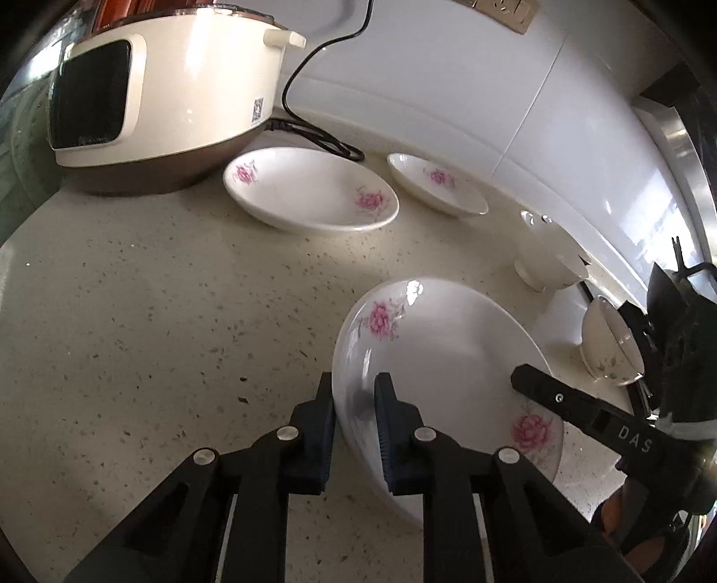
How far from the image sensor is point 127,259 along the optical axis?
138 mm

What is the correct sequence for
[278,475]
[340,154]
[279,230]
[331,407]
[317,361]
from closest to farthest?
1. [278,475]
2. [331,407]
3. [317,361]
4. [279,230]
5. [340,154]

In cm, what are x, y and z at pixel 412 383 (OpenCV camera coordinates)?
(3.2, 4.4, 15.2)

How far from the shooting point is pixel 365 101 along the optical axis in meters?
0.338

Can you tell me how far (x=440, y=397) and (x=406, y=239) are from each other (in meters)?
0.148

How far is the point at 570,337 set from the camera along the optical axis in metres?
0.245

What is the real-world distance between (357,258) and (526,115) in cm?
39.6

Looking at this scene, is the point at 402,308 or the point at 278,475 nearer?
the point at 278,475

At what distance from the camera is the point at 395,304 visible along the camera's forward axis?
15.4cm

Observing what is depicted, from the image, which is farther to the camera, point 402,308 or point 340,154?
point 340,154

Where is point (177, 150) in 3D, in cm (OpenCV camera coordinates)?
(-13.8, -12.0, 15.6)

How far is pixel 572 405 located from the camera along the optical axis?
0.380ft

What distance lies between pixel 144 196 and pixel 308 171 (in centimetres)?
17.0

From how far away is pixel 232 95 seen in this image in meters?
0.163

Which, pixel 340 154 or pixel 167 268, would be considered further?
pixel 340 154

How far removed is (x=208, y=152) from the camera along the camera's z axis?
0.181m

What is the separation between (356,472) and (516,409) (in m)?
0.107

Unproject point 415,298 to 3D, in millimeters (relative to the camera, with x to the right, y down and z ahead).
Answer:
(35, -5, 161)

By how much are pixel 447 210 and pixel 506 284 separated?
0.370 feet

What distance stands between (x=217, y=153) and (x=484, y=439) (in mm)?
292

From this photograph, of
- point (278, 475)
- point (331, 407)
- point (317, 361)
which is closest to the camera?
point (278, 475)

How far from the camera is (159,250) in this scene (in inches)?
5.98

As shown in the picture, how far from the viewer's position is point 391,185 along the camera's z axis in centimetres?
31.9
